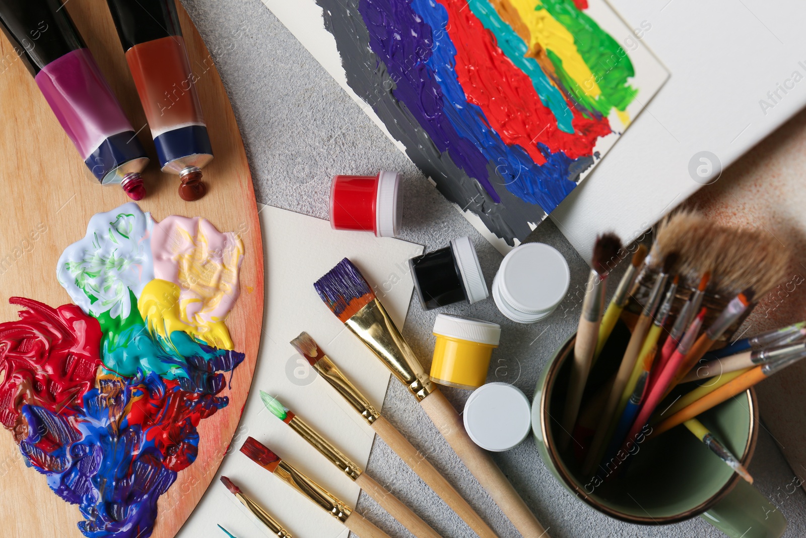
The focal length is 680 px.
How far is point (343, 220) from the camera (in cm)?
34.4
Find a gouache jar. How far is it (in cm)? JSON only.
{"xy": [530, 282], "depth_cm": 31.6}
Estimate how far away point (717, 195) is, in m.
0.27
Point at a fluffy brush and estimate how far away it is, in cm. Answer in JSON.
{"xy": [721, 254], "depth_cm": 23.4}
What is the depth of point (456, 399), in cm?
34.5
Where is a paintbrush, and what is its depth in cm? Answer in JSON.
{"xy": [626, 368], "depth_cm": 25.6}
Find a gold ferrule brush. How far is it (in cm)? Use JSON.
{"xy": [372, 324], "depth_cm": 34.1}
